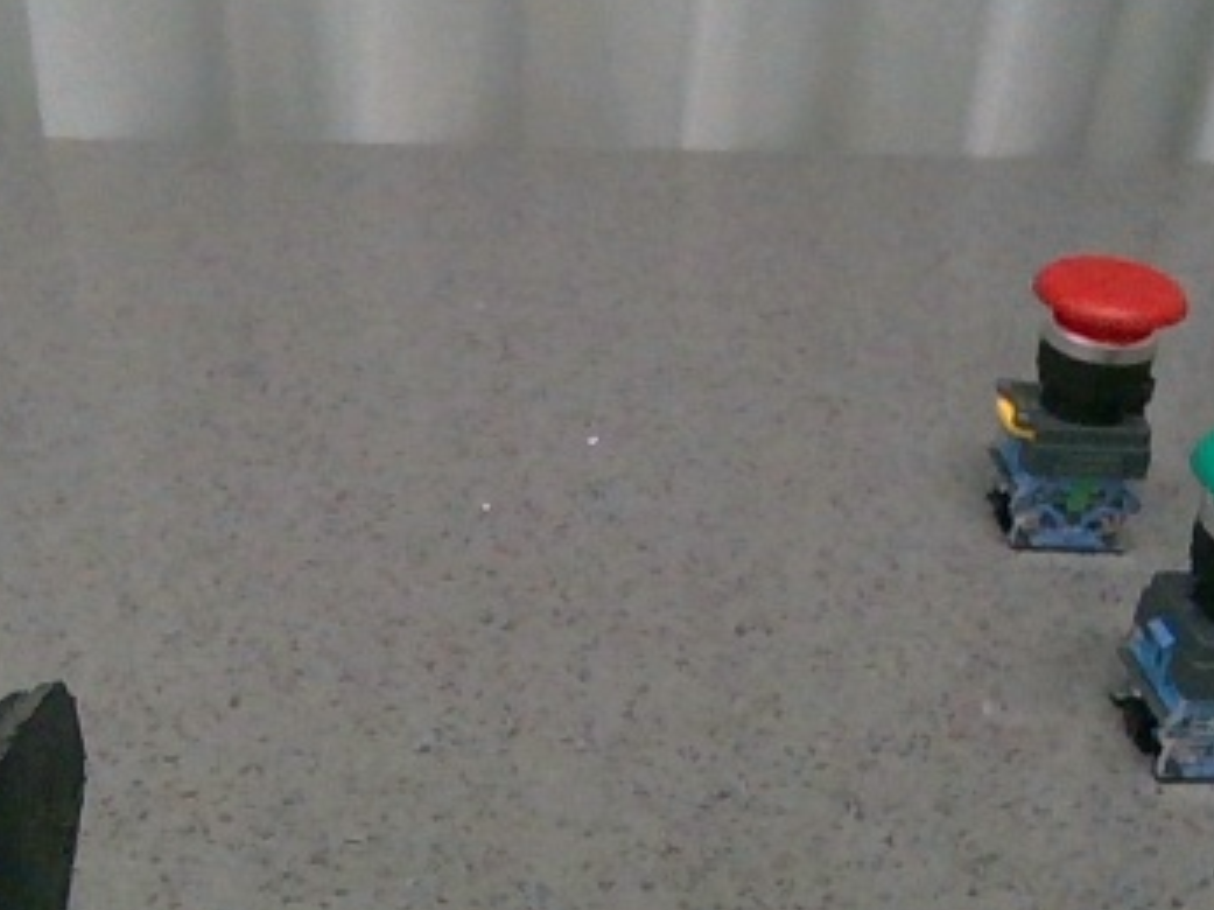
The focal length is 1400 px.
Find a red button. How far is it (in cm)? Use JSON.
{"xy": [1110, 299], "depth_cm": 35.3}
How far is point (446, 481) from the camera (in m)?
0.41
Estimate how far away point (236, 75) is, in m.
0.69
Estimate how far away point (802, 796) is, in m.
0.30
